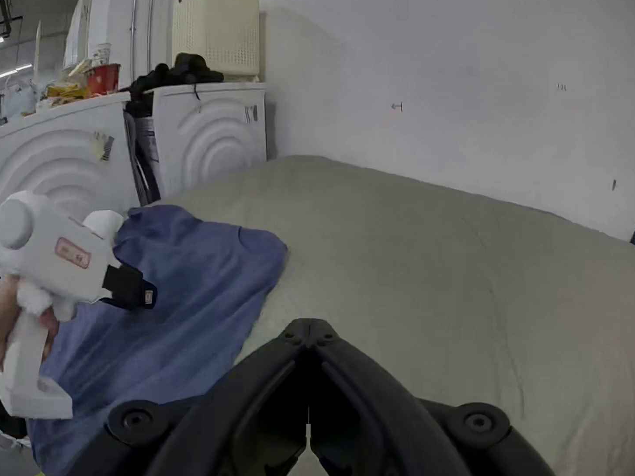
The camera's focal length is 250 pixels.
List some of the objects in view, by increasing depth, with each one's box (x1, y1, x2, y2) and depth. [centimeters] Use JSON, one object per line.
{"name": "black cloth", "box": [128, 53, 224, 101], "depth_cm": 73.1}
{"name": "white washing machine", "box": [136, 83, 267, 199], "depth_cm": 80.7}

